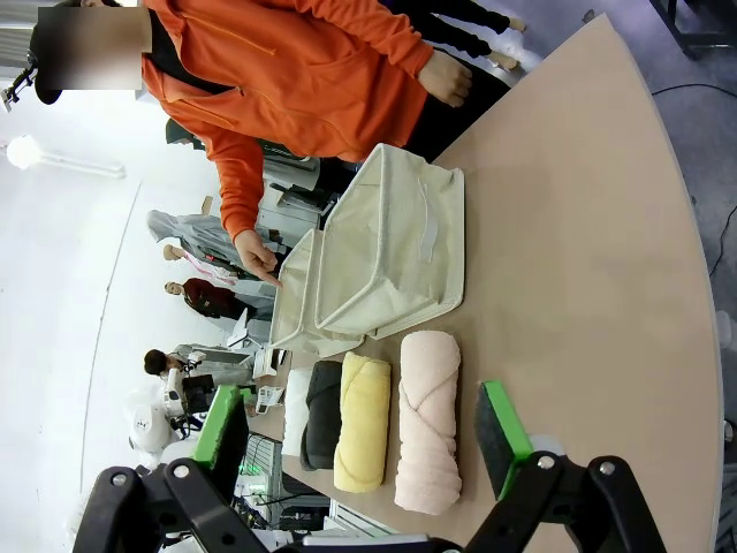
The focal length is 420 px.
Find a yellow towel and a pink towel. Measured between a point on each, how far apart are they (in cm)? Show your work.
Yellow towel: pixel (366, 377), depth ~ 63.9 cm
Pink towel: pixel (428, 480), depth ~ 43.2 cm
Offset across the image ~ 10.5 cm
Depth offset = 63.9 - 43.2 = 20.7 cm
Distance = sqrt(offset across the image**2 + depth offset**2) = sqrt(10.5**2 + 20.7**2) = 23.2 cm
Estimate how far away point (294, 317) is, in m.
1.024
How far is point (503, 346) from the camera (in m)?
0.446
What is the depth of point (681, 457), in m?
0.226
